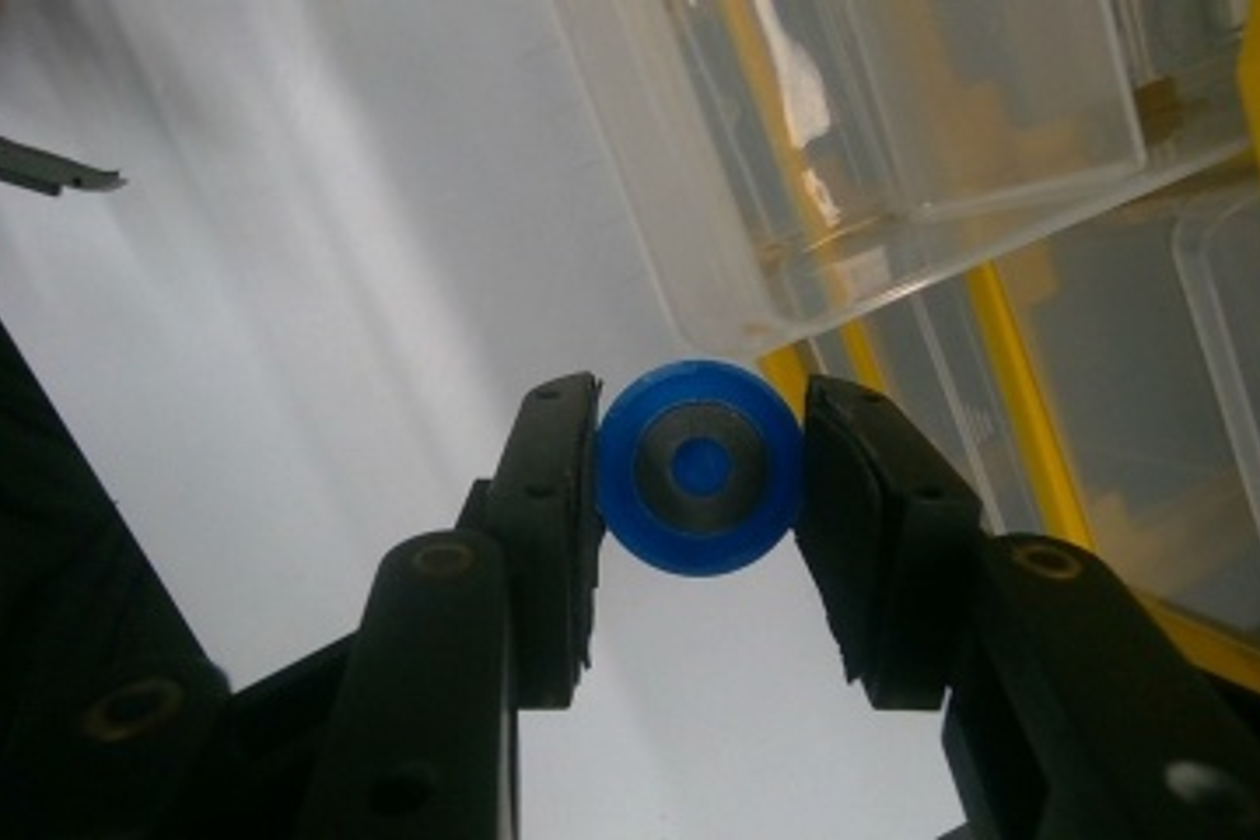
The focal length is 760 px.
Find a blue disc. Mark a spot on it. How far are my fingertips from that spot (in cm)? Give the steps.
Where the fingertips would meet: pixel (698, 478), depth ≈ 11.2 cm
Blue disc: pixel (698, 428), depth ≈ 9.0 cm
Ahead = object depth - fingertip depth = 9.0 - 11.2 = -2.2 cm
Right of the fingertips ≈ -0.2 cm
Down from the fingertips ≈ -0.7 cm
Straight-line distance = sqrt(ahead^2 + right^2 + down^2) = sqrt((-2.2)^2 + (-0.2)^2 + (-0.7)^2) = 2.3 cm
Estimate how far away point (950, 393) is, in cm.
23.5
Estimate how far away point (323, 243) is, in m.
0.37
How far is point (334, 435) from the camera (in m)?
0.39
